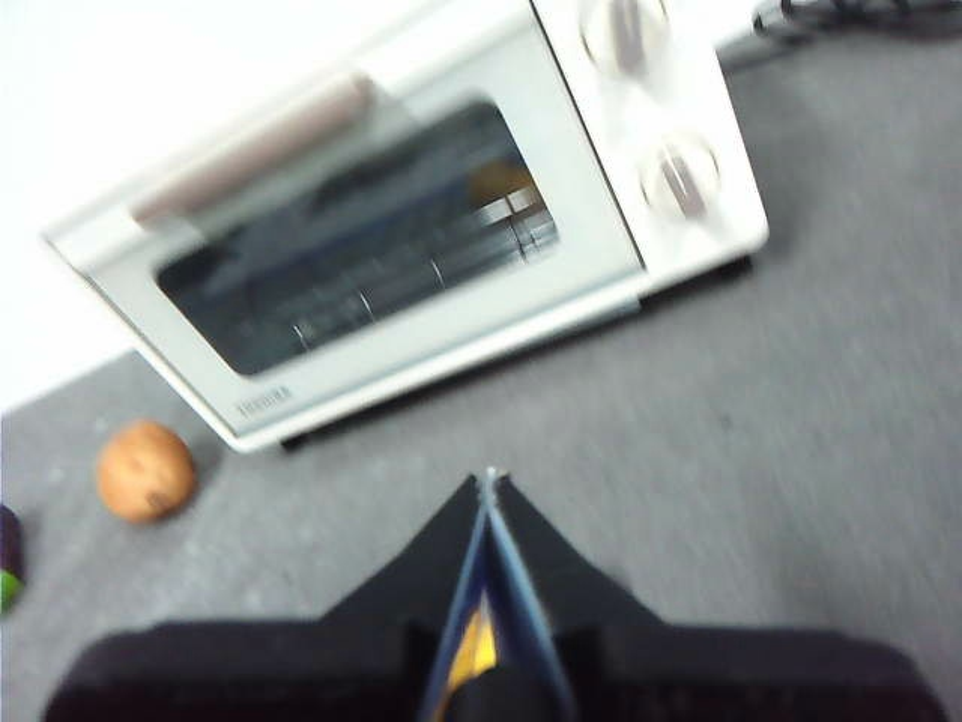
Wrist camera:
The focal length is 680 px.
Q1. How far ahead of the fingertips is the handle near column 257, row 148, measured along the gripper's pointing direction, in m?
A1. About 0.216 m

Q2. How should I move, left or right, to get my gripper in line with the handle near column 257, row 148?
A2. Left

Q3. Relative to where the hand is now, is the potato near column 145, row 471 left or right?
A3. Left

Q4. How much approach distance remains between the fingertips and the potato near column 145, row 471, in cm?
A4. About 30.1 cm

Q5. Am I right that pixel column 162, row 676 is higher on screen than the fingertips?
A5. No

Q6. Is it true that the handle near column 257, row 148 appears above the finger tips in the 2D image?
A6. Yes

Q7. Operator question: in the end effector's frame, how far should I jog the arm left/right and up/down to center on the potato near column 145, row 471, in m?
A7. Left: 0.243 m / down: 0.174 m

